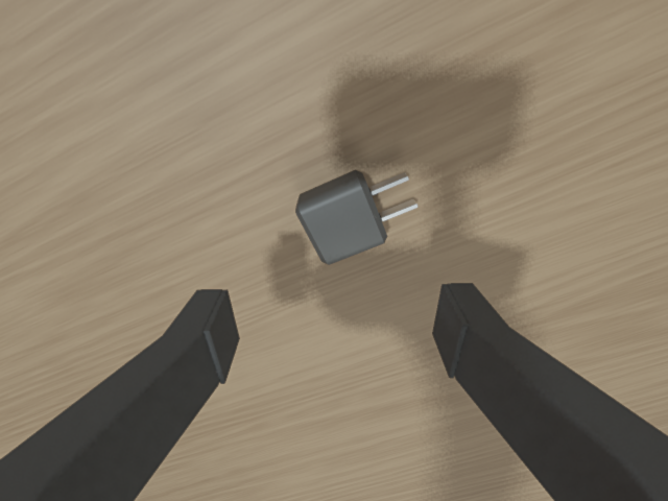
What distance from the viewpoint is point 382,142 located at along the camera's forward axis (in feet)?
0.43

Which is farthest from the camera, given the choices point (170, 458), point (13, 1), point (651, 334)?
point (170, 458)

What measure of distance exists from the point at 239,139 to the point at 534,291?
168mm

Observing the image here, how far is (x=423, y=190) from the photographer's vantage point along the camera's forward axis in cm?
14.1

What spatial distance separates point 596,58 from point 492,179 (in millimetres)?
54

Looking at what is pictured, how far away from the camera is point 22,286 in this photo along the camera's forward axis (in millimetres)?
159

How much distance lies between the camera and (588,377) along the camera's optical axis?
0.673ft

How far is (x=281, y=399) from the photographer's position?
20.7 cm

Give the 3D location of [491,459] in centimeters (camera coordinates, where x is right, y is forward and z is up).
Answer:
(12.5, 25.0, -16.7)

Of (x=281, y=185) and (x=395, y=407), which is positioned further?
(x=395, y=407)

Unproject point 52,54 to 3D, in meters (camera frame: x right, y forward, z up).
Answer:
(-0.101, 0.112, 0.070)

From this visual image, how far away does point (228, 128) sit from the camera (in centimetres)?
12.6

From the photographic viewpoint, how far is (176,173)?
0.13 m

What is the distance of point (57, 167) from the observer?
0.13 meters

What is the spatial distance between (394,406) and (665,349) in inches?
6.78

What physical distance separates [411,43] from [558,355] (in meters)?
0.20

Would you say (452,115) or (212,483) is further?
(212,483)
